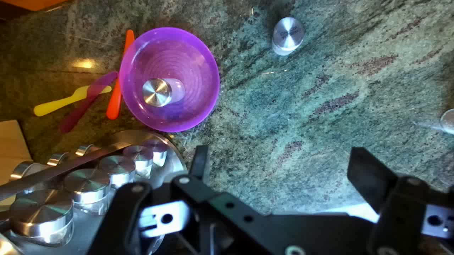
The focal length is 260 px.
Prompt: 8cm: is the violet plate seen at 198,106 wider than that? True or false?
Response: True.

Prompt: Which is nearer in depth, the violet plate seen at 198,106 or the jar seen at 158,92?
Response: The jar.

